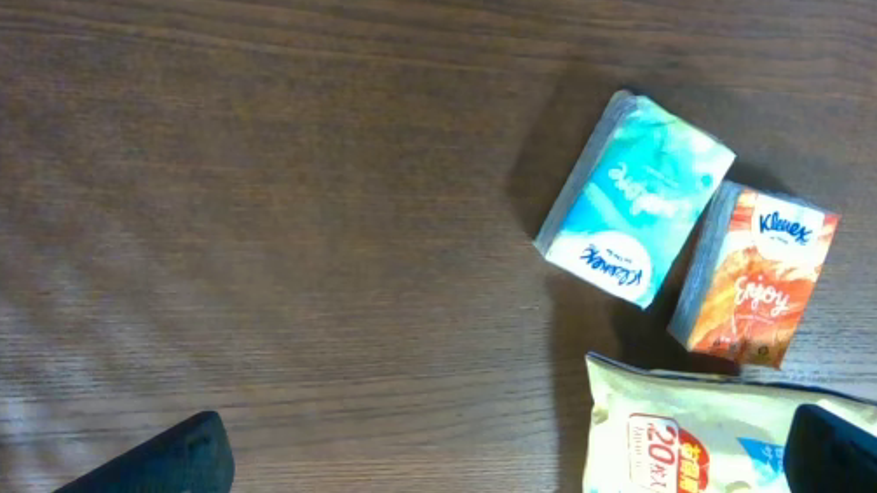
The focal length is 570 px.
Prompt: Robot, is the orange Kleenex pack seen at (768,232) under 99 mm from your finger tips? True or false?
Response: False

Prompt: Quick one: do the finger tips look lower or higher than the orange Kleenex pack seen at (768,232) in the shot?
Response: Lower

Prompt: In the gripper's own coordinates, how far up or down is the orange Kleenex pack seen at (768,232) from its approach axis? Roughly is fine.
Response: 0.03 m down

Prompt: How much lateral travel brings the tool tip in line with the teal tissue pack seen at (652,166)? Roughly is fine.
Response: 0.06 m right

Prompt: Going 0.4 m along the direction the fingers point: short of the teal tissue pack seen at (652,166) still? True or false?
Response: False

